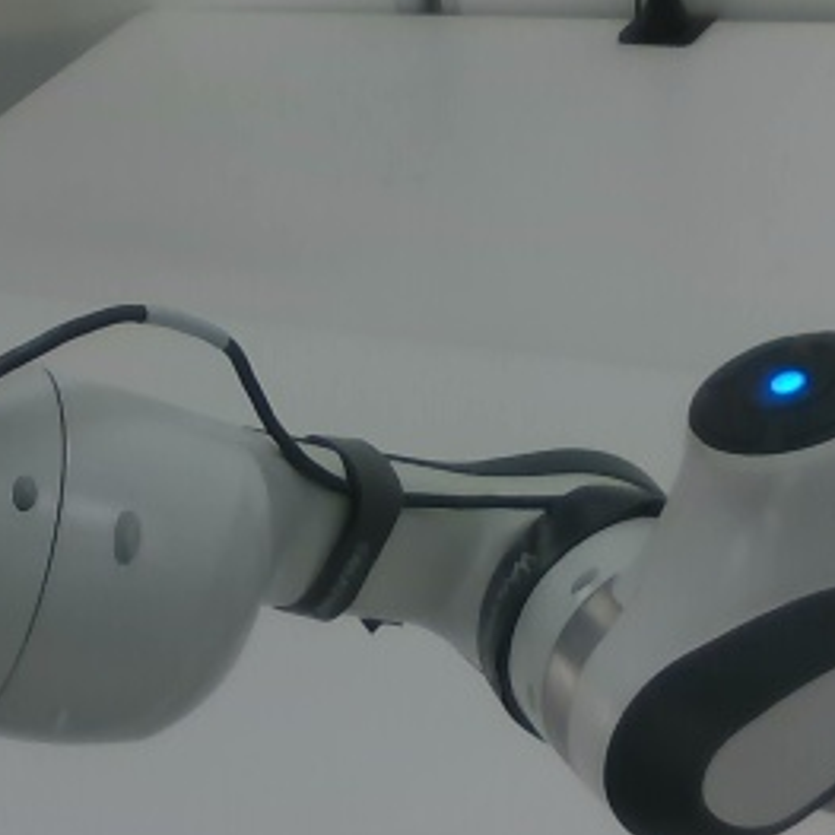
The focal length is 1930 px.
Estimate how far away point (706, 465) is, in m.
0.637
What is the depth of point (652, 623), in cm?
63.6
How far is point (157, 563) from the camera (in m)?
0.532
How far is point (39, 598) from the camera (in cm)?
52.4
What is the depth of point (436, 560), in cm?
71.1
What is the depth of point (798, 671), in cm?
61.8
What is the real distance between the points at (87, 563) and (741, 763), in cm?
23.8
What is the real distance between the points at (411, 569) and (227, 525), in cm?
17.2
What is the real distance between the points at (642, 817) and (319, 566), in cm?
14.0
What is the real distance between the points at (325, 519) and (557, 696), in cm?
10.1
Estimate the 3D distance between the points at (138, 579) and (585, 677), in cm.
19.2
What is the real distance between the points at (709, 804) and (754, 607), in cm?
6.6
